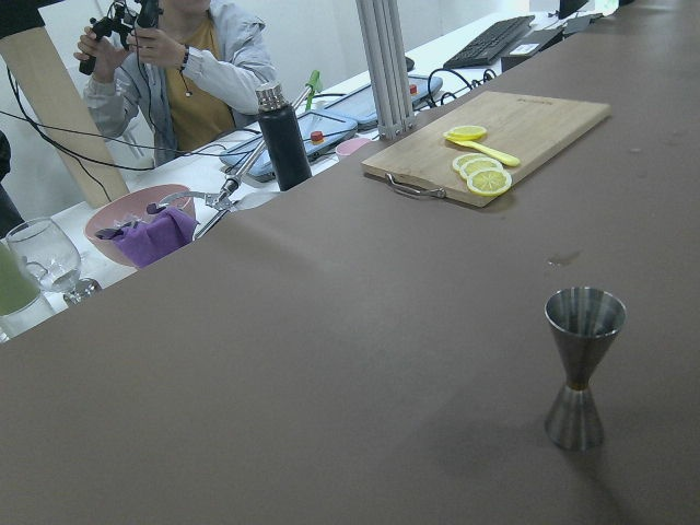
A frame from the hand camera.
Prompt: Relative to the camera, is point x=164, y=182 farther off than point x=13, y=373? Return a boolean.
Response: true

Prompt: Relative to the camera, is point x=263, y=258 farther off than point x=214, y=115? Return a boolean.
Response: false

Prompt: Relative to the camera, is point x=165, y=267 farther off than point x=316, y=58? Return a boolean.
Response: false

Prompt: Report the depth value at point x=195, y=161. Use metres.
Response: 1.32 m

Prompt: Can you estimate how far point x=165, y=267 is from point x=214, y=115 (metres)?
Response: 1.02 m

